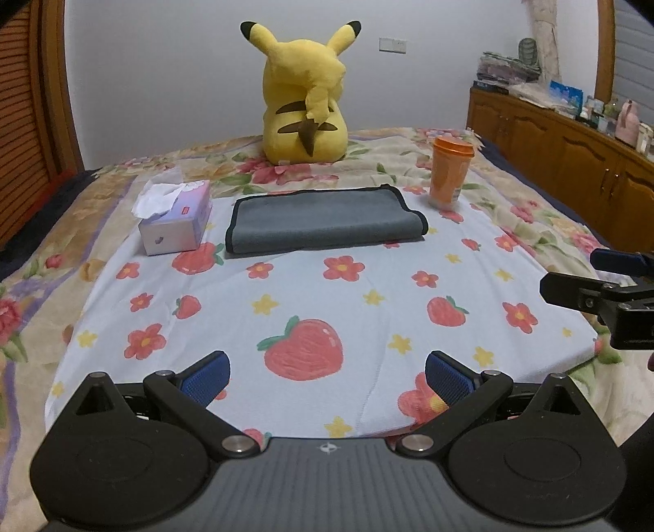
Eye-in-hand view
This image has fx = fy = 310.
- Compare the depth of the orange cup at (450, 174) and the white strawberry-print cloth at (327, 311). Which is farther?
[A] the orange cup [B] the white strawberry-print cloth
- A
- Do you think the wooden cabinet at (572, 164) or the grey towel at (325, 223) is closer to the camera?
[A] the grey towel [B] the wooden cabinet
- A
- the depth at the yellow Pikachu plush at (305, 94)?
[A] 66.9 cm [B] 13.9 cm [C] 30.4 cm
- A
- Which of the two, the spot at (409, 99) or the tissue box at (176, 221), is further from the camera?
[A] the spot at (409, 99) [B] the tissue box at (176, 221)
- A
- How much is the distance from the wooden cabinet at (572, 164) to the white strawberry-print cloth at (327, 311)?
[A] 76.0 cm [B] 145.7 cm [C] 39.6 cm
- B
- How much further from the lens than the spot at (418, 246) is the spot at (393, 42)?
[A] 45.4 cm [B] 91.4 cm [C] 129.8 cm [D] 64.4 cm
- B
